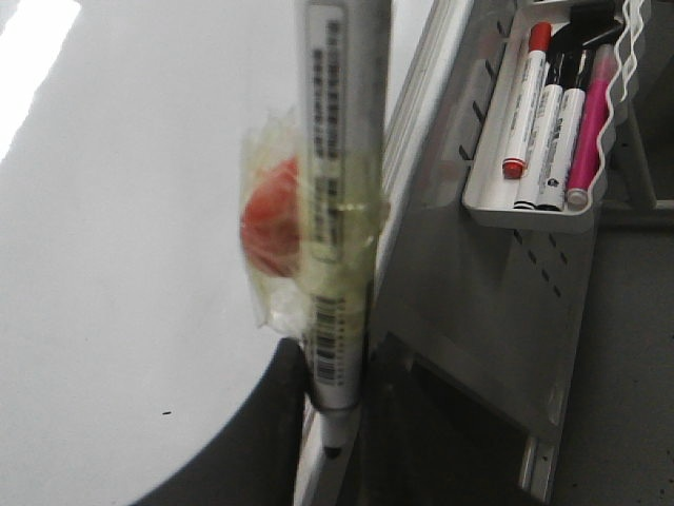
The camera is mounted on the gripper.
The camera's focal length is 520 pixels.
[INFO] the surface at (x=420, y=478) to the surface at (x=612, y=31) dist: 42.6 centimetres
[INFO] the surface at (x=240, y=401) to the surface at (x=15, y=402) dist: 7.5 centimetres
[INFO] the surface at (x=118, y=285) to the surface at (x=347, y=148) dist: 14.3 centimetres
